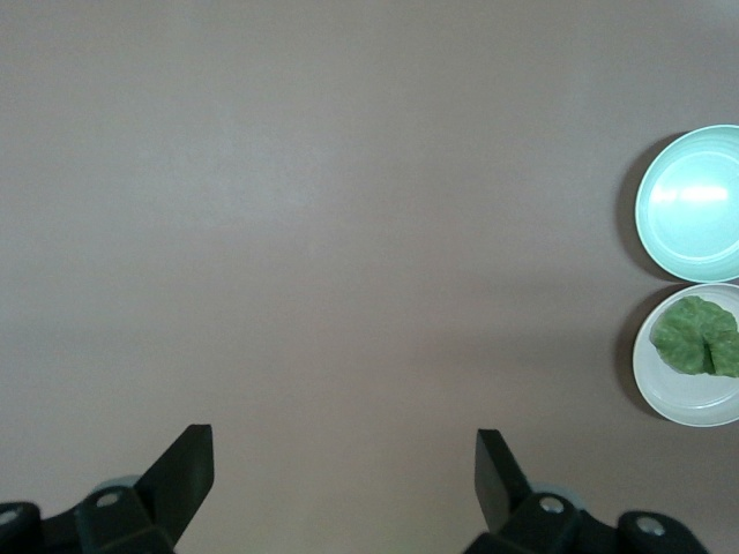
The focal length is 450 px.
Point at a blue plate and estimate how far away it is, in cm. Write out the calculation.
Position in the image: (688, 191)
Edge pixels: (687, 134), (687, 279)
Span in pixels = 279 - 134 = 145 px
Actual span ≈ 18.6 cm
Depth = focal length · actual span / span in pixels = 450 · 18.6 / 145 = 57.7 cm
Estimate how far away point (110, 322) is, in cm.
63.6
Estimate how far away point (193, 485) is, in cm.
13.6
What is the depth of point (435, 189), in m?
0.599
